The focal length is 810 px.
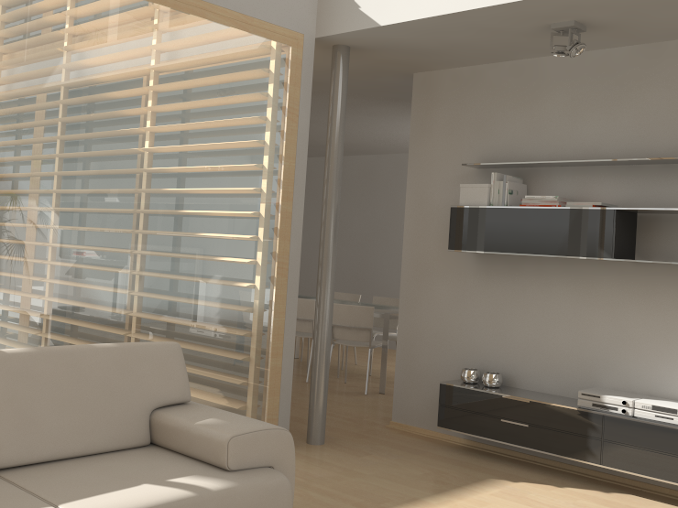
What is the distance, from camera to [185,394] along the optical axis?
3671mm

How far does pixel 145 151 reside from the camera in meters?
4.48

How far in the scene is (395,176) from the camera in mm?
11241

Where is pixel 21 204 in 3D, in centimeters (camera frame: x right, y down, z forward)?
(-154, -24, 401)

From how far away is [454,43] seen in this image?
5.22 meters

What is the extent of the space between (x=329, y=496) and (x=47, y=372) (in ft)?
5.77

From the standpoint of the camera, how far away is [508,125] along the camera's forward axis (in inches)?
219

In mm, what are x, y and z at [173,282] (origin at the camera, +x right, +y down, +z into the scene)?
(-935, 159, 4663)

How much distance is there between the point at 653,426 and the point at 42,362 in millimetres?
3197

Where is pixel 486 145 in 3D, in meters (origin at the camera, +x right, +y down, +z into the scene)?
(1.04, -0.77, 5.68)

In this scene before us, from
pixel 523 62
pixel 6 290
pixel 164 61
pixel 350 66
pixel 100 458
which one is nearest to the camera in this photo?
pixel 100 458

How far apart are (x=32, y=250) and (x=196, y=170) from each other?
1058 mm

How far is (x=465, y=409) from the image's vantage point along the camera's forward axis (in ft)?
17.6

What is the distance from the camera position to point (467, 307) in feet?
18.8

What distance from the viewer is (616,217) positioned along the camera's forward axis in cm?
468

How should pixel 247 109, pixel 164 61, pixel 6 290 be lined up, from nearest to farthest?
pixel 6 290, pixel 164 61, pixel 247 109

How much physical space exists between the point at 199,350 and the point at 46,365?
1.59 m

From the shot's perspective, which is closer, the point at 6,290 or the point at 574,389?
the point at 6,290

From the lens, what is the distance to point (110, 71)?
4.31 metres

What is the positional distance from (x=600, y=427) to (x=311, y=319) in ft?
12.5

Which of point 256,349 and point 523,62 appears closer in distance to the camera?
point 256,349

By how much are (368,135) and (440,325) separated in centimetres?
428
